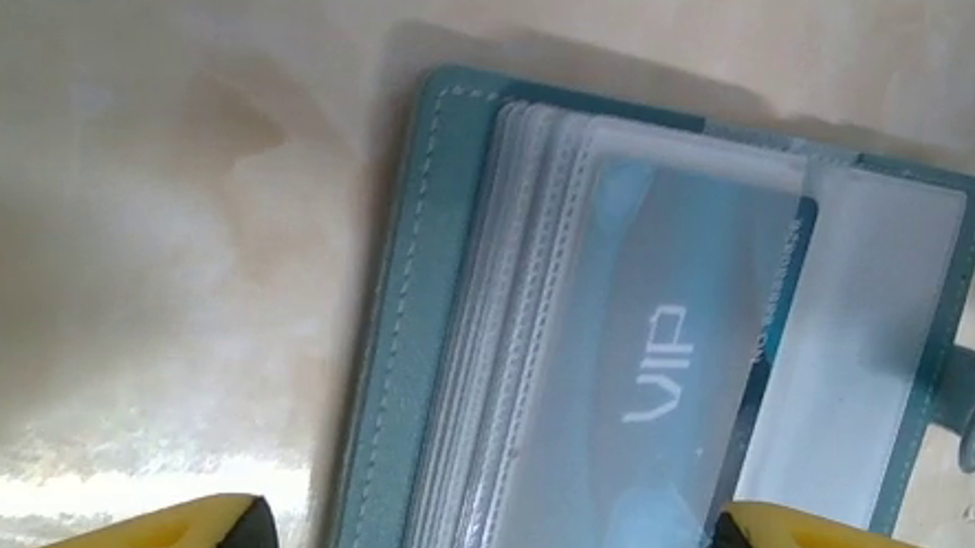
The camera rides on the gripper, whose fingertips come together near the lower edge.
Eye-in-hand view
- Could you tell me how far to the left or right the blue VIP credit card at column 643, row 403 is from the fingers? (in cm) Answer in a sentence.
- Measured left/right from the fingertips, the blue VIP credit card at column 643, row 403 sits 2.5 centimetres right.
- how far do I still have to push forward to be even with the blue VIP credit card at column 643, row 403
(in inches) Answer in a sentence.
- Ignoring sideways offset, the blue VIP credit card at column 643, row 403 is ahead of the fingertips along the gripper's axis by 1.9 inches.
